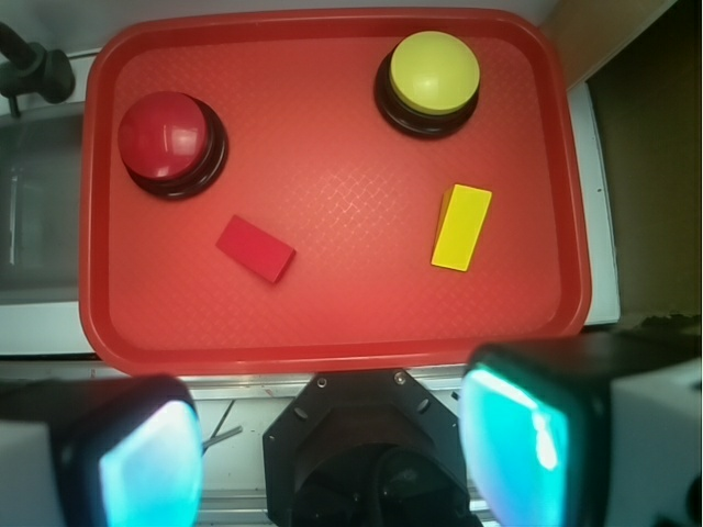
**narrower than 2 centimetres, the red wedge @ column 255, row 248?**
no

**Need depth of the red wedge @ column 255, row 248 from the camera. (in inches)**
Somewhere near 12.3 inches.

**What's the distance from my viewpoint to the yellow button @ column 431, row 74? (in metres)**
Maybe 0.305 metres.

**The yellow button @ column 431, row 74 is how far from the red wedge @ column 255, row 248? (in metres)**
I'd say 0.214 metres.

